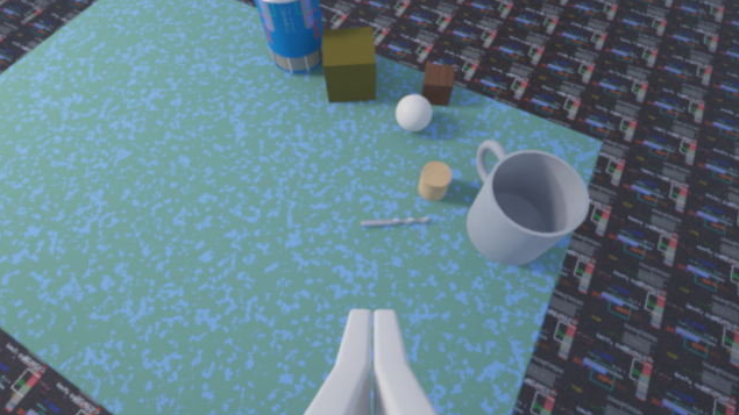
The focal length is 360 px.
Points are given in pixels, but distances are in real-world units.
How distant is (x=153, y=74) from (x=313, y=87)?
0.732ft

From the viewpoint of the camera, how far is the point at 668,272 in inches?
49.06

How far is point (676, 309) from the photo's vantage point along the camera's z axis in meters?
1.192

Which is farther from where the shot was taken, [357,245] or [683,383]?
[683,383]

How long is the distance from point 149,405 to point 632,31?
230.1 cm

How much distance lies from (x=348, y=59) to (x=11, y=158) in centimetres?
42.5

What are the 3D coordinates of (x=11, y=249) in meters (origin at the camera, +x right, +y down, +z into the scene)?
(-0.384, 0.045, 0.387)

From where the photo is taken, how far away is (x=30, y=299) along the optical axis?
0.363 meters

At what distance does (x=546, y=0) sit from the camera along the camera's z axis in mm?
1865

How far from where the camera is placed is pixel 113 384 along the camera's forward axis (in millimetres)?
329

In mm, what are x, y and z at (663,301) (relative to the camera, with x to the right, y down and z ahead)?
(978, 314, 1204)

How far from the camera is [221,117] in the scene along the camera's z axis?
461 mm

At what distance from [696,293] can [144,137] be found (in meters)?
1.618

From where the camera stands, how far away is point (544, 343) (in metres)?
1.151

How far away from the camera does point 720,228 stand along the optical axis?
4.314 ft

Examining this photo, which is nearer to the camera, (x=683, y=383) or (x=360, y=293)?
(x=360, y=293)

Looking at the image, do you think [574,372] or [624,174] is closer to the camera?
[574,372]
